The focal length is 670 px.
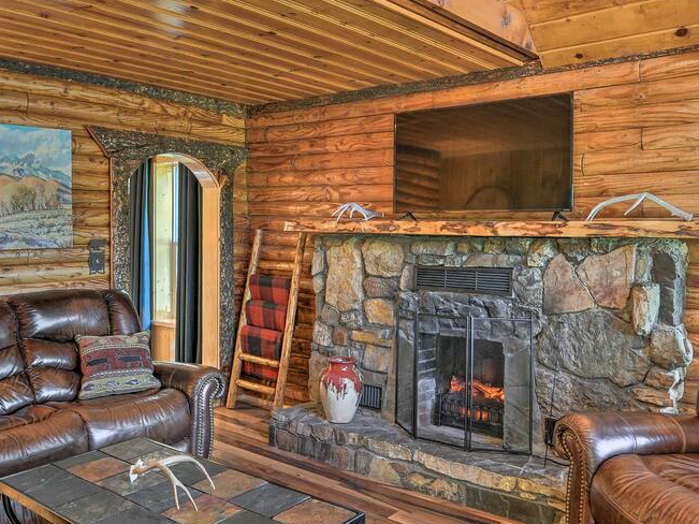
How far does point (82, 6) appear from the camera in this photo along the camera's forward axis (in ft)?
9.95

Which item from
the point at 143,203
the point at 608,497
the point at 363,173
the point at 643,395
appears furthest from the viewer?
the point at 143,203

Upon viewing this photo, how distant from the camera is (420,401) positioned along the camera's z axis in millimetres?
4176

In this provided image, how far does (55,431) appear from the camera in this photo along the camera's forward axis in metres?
3.14

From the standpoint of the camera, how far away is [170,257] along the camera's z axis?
6.68 metres

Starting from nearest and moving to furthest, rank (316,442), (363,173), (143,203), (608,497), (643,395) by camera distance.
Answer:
(608,497), (643,395), (316,442), (363,173), (143,203)

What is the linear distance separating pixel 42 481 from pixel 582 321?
2.75 metres

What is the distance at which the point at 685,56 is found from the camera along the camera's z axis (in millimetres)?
3592

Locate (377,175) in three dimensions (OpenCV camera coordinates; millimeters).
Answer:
(202, -657, 4932)

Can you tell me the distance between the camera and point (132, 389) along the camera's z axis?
3776 mm

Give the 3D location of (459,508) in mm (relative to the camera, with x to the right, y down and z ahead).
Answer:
(562, 1265, 3565)

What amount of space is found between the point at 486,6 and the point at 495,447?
245 cm

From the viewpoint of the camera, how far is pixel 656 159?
147 inches

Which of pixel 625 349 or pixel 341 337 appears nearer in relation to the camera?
pixel 625 349

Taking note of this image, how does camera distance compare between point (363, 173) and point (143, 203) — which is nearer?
point (363, 173)

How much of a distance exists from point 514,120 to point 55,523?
3.36m

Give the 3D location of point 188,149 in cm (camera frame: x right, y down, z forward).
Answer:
(-130, -91, 524)

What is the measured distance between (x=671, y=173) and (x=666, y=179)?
0.04 m

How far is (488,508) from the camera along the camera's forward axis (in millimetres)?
3511

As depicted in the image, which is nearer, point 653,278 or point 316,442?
point 653,278

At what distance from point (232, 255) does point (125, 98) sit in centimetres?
161

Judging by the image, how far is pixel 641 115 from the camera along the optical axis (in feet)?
12.4

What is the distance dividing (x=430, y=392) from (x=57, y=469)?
2.31 m
